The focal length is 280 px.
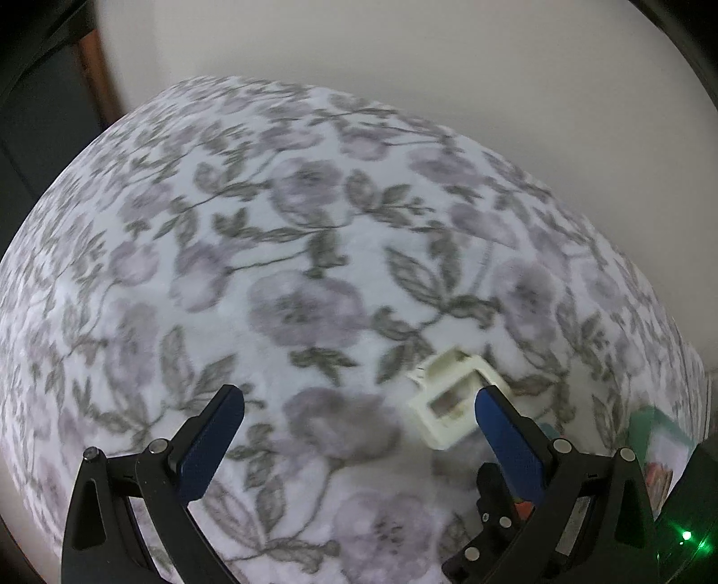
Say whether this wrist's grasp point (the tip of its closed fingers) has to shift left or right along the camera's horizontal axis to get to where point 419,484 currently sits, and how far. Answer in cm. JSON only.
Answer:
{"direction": "right", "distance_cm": 3.6}

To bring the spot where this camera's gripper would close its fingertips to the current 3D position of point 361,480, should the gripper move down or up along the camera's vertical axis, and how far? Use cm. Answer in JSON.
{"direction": "down", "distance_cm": 6.1}

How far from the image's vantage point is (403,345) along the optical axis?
0.166 metres

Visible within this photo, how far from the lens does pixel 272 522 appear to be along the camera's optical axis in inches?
4.61

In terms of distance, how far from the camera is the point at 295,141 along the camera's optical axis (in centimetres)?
23.8

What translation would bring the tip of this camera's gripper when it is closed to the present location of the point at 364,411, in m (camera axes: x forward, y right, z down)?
(0.018, 0.004, 0.023)

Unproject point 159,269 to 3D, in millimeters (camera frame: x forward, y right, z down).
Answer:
(171, -152, -30)

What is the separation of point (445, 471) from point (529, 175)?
12.61 inches

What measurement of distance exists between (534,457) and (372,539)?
0.377 ft

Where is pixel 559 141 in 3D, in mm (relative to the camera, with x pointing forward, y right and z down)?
(213, 237, -195)

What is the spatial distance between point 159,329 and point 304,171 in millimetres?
175

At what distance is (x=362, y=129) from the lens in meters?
0.254

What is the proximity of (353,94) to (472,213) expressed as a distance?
0.249m

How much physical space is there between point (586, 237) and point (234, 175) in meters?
0.378

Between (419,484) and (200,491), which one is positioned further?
(419,484)

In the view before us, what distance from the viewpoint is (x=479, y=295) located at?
0.184 metres

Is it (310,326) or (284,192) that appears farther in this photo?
(284,192)

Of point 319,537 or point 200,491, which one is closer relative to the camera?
point 200,491

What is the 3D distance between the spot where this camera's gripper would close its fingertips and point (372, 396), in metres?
0.028

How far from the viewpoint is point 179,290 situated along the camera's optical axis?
0.546ft

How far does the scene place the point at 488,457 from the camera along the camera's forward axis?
14.1 cm

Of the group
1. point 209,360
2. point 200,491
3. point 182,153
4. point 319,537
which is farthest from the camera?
point 182,153

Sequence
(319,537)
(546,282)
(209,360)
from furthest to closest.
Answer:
(546,282)
(209,360)
(319,537)

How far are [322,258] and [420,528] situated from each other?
0.185 meters

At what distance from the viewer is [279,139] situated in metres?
0.238

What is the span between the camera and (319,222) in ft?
0.646

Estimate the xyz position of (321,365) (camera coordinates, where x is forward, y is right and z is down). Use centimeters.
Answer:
(15.7, -2.1, 3.3)
